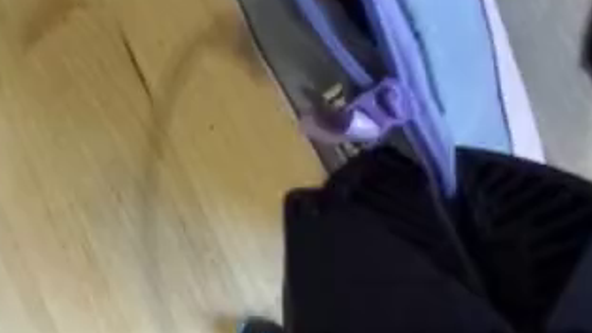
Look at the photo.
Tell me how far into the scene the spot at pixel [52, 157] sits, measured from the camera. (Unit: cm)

roughly 31.3 cm

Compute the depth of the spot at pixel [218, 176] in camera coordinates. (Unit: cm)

roughly 29.7 cm

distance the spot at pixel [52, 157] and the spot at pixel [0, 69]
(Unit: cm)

roughly 4.9 cm

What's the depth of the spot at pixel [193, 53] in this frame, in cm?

roughly 29.4 cm

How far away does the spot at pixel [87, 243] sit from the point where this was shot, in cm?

roughly 31.4 cm

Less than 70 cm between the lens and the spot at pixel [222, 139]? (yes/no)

yes

